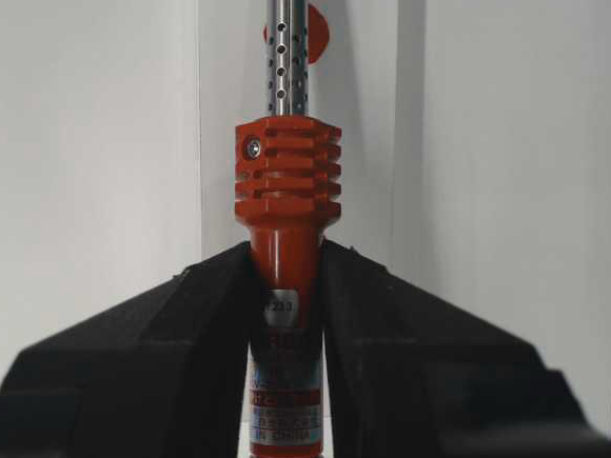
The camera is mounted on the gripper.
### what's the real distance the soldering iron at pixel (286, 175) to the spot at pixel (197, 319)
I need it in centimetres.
6

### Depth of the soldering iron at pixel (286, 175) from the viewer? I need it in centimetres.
15

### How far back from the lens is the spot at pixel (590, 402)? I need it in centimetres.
23

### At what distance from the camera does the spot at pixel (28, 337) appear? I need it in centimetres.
20

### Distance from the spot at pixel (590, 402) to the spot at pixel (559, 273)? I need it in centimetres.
5

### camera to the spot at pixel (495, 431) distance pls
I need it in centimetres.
7

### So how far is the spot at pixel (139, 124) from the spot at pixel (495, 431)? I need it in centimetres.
16

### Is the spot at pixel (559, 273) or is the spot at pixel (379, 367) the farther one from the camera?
spot at pixel (559, 273)

